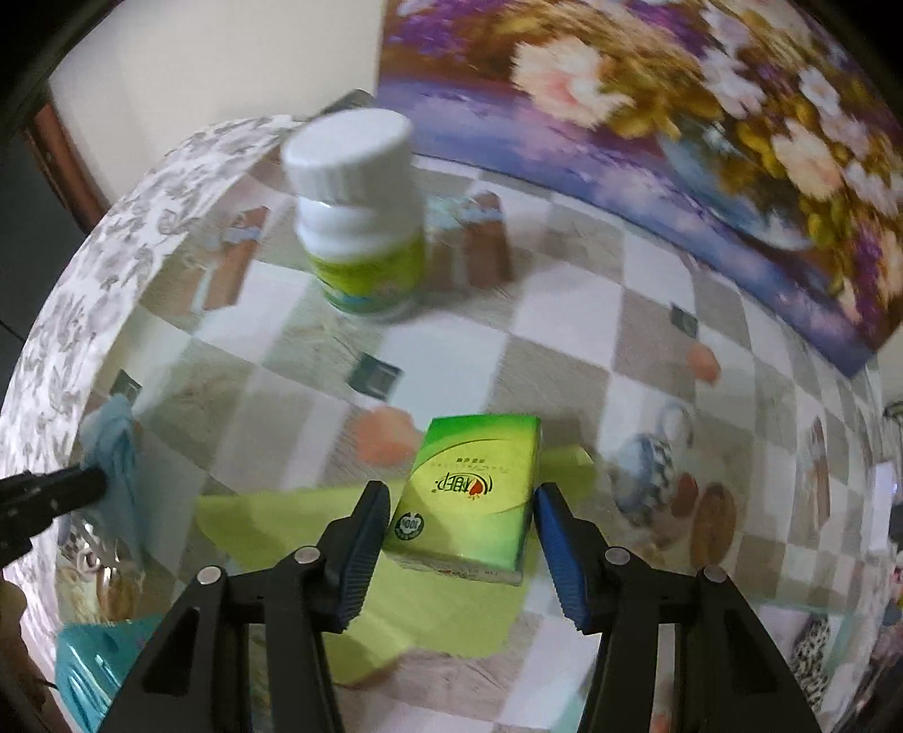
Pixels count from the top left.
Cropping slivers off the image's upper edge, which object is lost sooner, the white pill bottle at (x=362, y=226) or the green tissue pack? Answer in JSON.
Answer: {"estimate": "the white pill bottle"}
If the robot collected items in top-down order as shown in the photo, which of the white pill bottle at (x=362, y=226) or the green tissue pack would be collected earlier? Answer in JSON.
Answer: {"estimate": "the white pill bottle"}
